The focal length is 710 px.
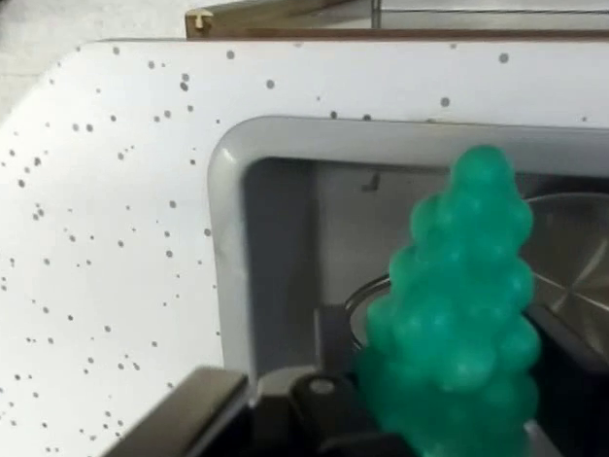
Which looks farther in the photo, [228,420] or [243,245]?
[243,245]

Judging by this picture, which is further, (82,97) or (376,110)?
(82,97)

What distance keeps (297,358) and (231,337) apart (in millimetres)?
46

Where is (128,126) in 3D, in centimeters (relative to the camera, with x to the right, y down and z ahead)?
(-6.8, -3.9, 28.2)

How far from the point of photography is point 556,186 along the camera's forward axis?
0.244 metres

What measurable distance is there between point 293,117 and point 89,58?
85mm

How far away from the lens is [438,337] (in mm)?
136

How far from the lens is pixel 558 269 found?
28.5 centimetres

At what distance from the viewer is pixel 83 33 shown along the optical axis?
899mm

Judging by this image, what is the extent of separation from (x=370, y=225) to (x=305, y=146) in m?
0.085

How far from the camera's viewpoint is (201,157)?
0.276 m

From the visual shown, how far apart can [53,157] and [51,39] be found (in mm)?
683

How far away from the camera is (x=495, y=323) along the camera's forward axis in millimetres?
138

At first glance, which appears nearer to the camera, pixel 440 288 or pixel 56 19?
pixel 440 288

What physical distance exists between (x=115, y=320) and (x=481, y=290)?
0.219 m

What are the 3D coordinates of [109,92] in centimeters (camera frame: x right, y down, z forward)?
(-7.5, -5.2, 28.0)

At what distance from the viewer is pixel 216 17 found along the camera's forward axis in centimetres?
27.3

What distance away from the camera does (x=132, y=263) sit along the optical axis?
306 millimetres

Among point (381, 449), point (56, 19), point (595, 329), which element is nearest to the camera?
point (381, 449)

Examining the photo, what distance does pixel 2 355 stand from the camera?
13.87 inches

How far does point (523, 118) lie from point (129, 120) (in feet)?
0.483

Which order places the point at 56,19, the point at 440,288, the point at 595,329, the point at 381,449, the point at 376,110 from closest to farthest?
the point at 381,449, the point at 440,288, the point at 376,110, the point at 595,329, the point at 56,19

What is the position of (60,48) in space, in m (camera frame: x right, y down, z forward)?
(-0.306, -0.225, 0.916)
